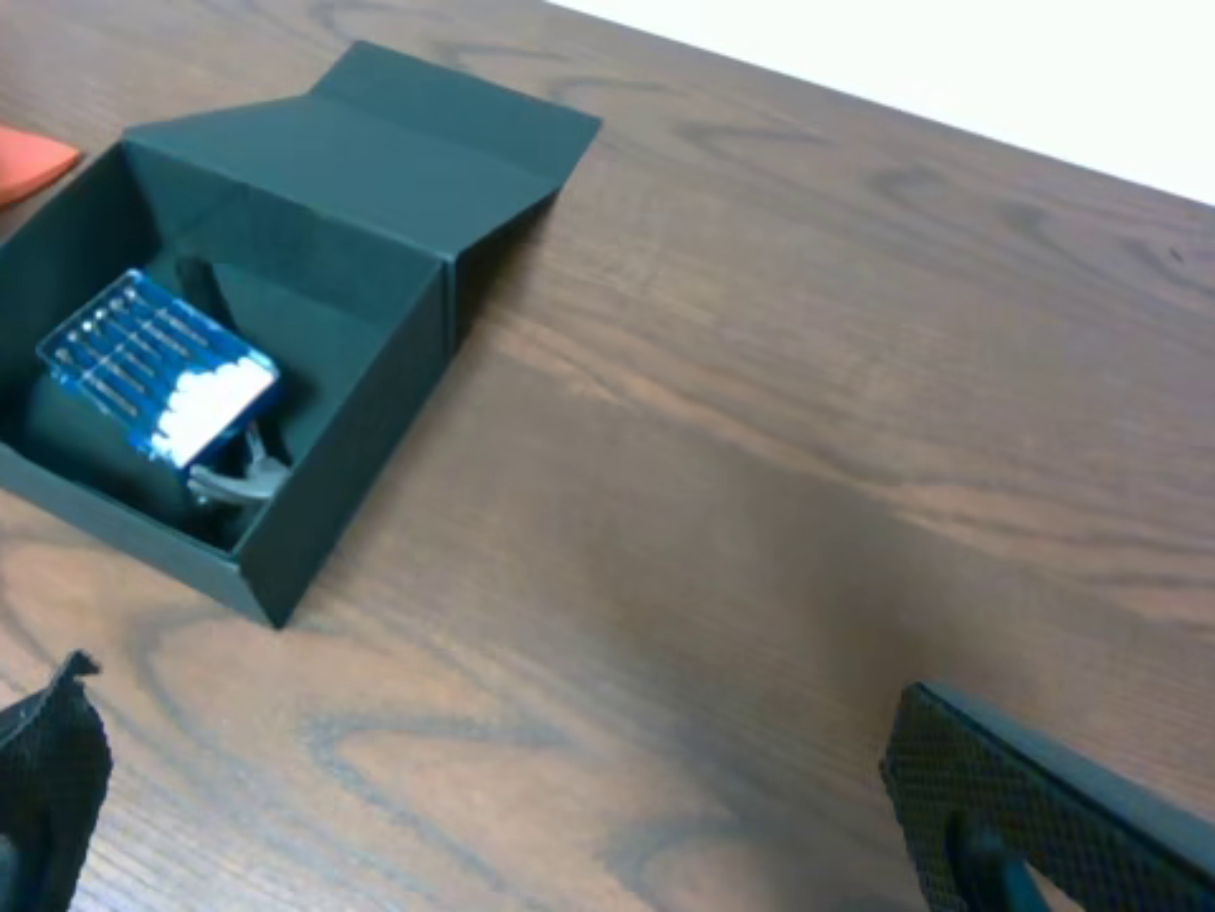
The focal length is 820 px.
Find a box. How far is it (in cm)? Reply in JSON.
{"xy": [348, 191], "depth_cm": 44.1}
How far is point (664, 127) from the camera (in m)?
0.583
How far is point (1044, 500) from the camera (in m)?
0.437
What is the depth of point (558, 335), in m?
0.481
